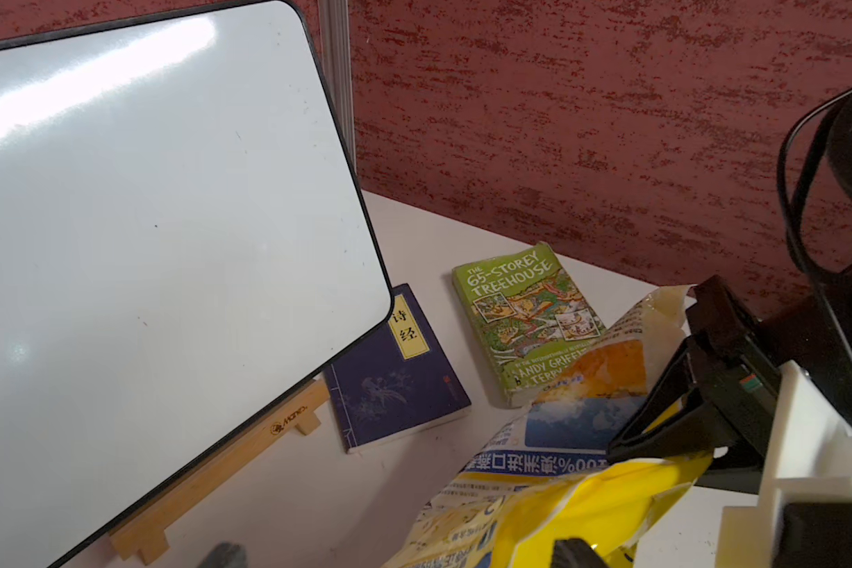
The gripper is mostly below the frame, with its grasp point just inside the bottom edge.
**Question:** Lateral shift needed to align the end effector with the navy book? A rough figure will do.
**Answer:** 2 mm to the left to line up with the navy book.

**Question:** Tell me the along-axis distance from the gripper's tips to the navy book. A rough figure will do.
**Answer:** 329 mm more.

